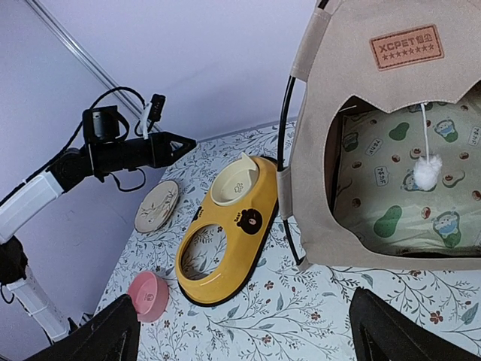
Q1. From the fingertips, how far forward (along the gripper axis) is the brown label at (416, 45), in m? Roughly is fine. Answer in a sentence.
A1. The axial distance from the jaws to the brown label at (416, 45) is 0.13 meters.

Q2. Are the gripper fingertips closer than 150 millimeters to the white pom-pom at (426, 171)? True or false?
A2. false

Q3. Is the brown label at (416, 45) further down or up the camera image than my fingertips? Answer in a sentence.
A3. The brown label at (416, 45) is further up in the camera image.

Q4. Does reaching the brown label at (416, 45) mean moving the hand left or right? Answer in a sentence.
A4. To center on the brown label at (416, 45), the arm must translate right.

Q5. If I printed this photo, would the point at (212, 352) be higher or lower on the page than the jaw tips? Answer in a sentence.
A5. The point at (212, 352) is lower in the photo.

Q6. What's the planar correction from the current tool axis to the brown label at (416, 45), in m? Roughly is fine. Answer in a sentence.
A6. In the end effector's frame, pointing the fingers straight at the brown label at (416, 45) calls for a shift of 0.15 meters right and 0.12 meters up.

